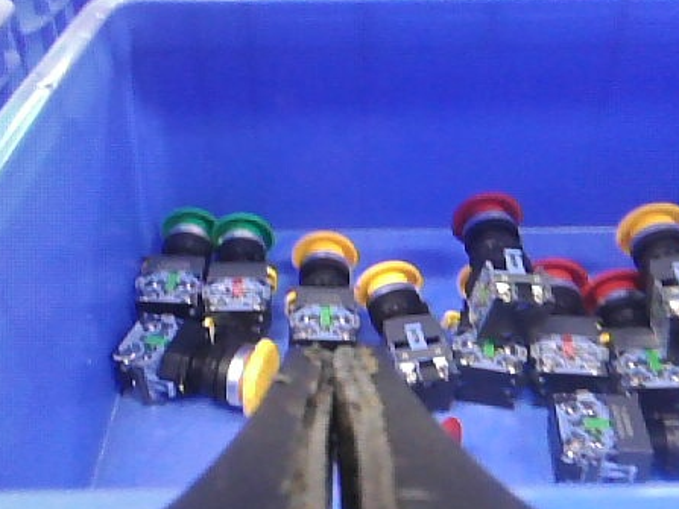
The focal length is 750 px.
Where's the crate located at (301, 123) relative to the claw, left or right?
[A] left [B] right
Answer: [A] left
Along the gripper's pointing direction, would the crate located at (301, 123) lie beyond a 100 mm advance?
[A] Yes [B] No
Answer: [A] Yes
